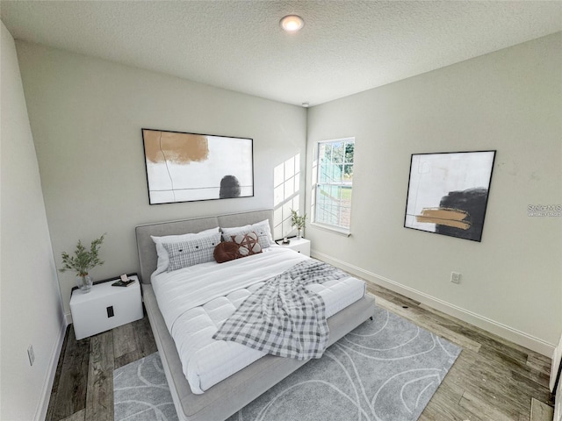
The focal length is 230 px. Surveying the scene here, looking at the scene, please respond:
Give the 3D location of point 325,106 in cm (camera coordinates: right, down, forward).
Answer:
(73, -171, 379)

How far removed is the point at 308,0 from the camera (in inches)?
60.3

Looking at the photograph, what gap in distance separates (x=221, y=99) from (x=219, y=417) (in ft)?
10.8

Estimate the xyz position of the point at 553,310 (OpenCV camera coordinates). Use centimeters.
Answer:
(242, 88, 204)

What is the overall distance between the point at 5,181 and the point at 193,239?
61.3 inches

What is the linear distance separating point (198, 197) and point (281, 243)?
1.60 metres

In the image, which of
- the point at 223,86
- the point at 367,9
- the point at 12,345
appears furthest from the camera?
the point at 223,86

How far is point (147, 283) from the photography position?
2701mm

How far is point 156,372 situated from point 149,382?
10cm

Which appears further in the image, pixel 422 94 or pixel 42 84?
pixel 422 94

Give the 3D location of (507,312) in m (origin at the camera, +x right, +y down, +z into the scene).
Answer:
(2.25, 1.01, 2.28)

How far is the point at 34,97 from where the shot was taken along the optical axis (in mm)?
2100

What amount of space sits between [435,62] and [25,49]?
3.87 m

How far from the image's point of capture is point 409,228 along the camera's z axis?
293cm

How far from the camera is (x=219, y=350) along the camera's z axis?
1.48 m

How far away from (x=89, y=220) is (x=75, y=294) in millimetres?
742

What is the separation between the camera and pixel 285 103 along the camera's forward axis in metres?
3.81

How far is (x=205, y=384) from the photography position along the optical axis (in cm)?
139

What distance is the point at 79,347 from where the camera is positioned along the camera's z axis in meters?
2.15

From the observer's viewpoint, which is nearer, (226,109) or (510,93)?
(510,93)

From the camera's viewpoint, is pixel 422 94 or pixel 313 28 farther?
pixel 422 94

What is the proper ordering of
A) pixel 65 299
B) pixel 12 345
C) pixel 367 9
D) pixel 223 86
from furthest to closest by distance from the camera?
pixel 223 86 > pixel 65 299 > pixel 367 9 > pixel 12 345

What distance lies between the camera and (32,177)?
200 centimetres
